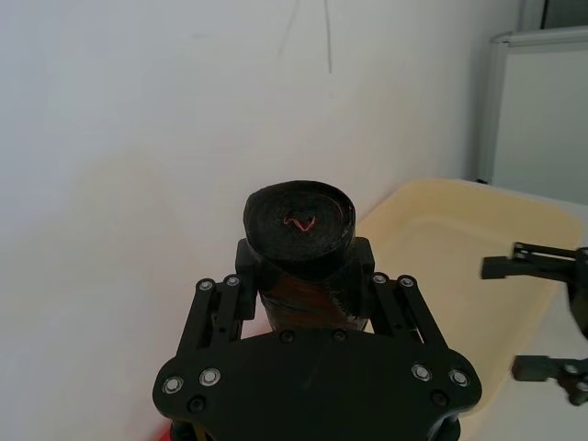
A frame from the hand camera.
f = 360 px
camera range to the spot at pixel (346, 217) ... 15.2 centimetres
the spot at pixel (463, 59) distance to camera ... 69.3 centimetres
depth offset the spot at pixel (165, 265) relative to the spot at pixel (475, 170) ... -58.6 centimetres
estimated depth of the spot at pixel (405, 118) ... 60.3 centimetres
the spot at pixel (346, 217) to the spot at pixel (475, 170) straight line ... 89.1 centimetres
